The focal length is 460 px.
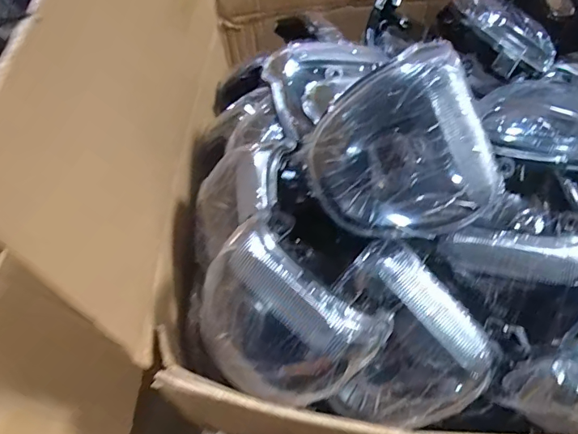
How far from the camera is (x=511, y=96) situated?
428 mm

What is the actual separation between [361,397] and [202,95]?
1.219ft

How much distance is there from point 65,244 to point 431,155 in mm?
258

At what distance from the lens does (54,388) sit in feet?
1.48

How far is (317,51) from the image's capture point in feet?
1.36

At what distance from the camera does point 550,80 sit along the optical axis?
459mm

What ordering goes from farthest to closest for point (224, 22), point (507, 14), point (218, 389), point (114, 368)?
1. point (224, 22)
2. point (114, 368)
3. point (507, 14)
4. point (218, 389)

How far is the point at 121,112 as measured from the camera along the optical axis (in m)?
0.31

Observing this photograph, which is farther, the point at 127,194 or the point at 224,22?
the point at 224,22

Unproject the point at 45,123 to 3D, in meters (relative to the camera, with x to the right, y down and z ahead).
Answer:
(-0.128, -0.049, 0.240)

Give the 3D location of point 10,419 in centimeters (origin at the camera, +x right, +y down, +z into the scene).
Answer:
(-25.0, 18.1, 40.8)

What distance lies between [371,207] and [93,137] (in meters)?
0.20

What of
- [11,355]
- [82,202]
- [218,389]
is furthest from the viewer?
[11,355]

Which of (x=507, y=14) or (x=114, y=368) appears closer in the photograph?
(x=507, y=14)

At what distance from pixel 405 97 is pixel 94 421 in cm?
45.0

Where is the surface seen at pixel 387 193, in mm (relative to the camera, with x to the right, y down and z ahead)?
(74, -18, 341)

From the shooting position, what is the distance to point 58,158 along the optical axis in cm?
26.5

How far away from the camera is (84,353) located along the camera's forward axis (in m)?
0.48

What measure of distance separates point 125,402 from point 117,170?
0.32 metres

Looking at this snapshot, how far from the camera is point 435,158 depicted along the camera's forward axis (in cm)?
31.5

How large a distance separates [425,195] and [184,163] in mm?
257

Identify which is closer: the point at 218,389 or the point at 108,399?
the point at 218,389

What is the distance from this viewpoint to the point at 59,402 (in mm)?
455
